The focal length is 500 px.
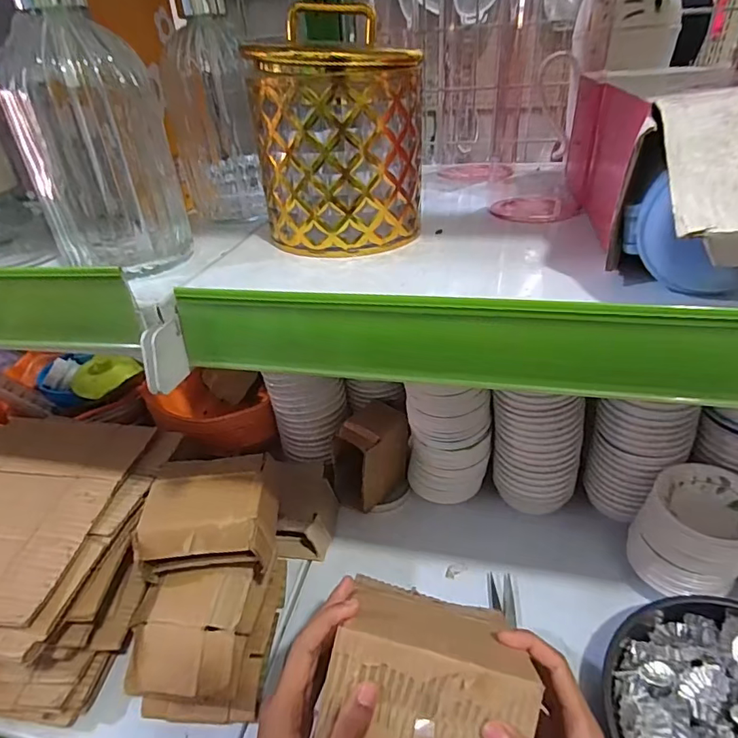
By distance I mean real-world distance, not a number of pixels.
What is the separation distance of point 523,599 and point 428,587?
0.093m

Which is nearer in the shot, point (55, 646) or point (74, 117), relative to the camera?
point (74, 117)

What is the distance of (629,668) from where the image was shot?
41.3cm

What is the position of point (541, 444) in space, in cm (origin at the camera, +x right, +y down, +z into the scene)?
(17.3, 7.6, 49.9)

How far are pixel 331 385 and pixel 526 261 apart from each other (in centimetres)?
35.4

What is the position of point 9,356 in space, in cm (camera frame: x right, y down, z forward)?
(-56.2, -2.0, 77.8)

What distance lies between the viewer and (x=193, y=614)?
0.403 m

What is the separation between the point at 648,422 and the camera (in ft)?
1.505

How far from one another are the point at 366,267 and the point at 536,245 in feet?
0.339

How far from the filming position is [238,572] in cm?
43.0

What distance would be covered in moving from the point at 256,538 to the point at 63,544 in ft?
0.499

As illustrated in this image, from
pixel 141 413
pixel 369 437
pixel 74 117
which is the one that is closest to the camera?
pixel 74 117

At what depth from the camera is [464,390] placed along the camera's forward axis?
1.669ft

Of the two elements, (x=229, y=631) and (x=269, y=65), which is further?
(x=229, y=631)

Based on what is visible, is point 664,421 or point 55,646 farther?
point 664,421

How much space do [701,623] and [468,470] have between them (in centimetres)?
24.0

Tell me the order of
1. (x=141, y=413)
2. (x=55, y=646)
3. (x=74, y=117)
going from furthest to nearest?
(x=141, y=413) → (x=55, y=646) → (x=74, y=117)

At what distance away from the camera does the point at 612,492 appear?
51.8cm

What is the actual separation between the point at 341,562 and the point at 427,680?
23.3 cm

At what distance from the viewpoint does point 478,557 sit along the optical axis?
0.547m

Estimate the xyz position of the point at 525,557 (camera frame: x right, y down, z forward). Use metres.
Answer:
(0.170, 0.204, 0.540)

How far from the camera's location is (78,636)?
400 millimetres

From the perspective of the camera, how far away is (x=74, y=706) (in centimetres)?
40.9
